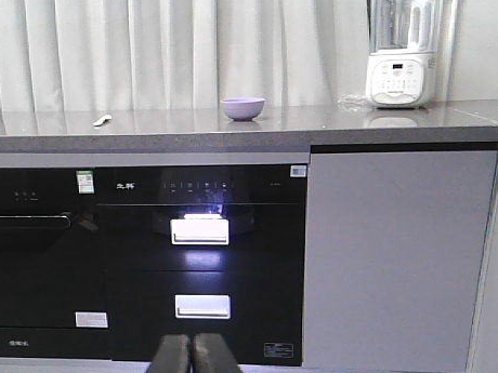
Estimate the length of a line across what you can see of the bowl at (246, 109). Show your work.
Real size ≈ 11.3 cm
Endpoints: (223, 109), (262, 109)
Size in pixels = 262 − 223 = 39 px
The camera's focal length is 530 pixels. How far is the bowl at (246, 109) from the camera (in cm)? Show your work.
Distance = focal length × real size / size in pixels = 530 × 11.3 / 39 = 153.6 cm
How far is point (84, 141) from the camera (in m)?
1.44
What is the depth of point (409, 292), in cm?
148.3
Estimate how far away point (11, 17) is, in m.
1.97
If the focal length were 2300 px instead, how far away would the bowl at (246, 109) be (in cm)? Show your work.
Distance = focal length × real size / size in pixels = 2300 × 11.3 / 39 = 666.4 cm
